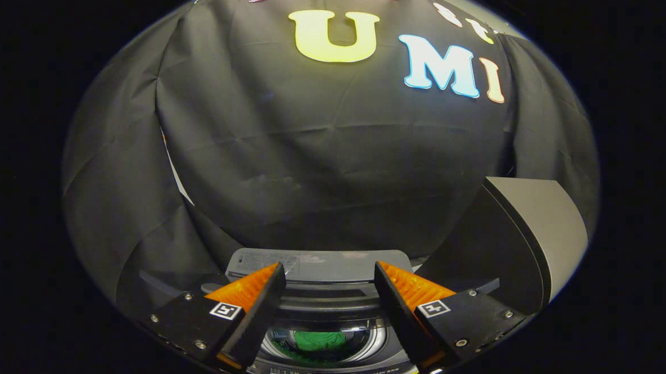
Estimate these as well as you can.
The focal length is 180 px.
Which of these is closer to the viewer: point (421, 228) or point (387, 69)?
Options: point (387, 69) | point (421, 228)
point (387, 69)
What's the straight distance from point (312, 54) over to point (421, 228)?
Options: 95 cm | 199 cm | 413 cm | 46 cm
95 cm
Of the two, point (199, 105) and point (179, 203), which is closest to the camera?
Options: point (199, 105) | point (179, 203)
point (199, 105)
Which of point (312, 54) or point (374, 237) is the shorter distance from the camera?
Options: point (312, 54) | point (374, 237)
point (312, 54)
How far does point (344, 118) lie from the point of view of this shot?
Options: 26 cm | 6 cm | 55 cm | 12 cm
55 cm
